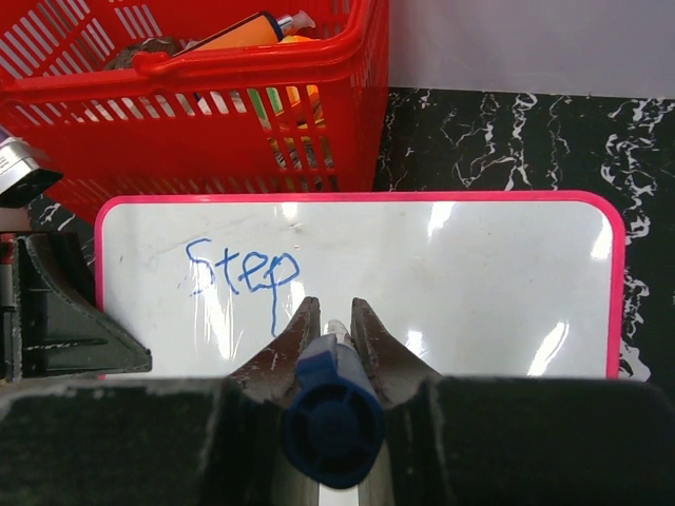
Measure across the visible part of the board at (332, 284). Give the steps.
Actual size ≈ 34.5 cm
Edges: (97, 284), (621, 284)
Apparent size = 621 − 97 = 524 px
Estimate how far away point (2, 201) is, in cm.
26.8
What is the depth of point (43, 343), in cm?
27.7
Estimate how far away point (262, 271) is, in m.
0.275
